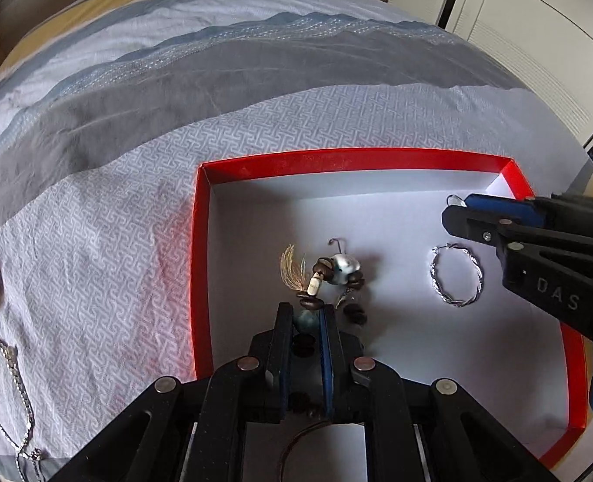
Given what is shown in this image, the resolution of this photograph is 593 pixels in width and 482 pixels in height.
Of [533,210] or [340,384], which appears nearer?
[340,384]

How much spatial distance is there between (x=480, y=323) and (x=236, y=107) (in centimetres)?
22.3

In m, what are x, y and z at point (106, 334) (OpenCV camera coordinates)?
(-0.099, 0.048, 0.107)

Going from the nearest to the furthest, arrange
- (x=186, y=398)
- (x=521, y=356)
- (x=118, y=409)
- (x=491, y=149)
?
(x=186, y=398) → (x=118, y=409) → (x=521, y=356) → (x=491, y=149)

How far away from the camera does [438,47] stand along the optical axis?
0.32m

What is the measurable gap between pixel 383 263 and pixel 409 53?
31.6 centimetres

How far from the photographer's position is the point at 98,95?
7.80 inches

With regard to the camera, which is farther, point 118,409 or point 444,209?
point 444,209

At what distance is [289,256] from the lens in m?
0.13

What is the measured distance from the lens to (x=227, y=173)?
0.403 ft

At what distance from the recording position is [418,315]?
5.01 inches

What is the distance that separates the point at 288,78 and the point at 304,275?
0.18 m

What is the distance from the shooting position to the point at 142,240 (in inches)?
5.21

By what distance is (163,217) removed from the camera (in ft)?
0.46

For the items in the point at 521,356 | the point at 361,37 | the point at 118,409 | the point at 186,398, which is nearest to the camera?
the point at 186,398

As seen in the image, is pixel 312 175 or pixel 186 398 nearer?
pixel 186 398

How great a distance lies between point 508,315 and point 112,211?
26.0cm

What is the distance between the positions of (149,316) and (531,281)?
0.549 feet

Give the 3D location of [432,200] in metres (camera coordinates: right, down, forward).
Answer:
(0.088, -0.026, 0.158)

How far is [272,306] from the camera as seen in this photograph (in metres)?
0.12

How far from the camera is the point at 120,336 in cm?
10.8

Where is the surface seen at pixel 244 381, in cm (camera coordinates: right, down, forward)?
(-1.6, 4.2, 7.1)

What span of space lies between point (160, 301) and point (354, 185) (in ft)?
0.40
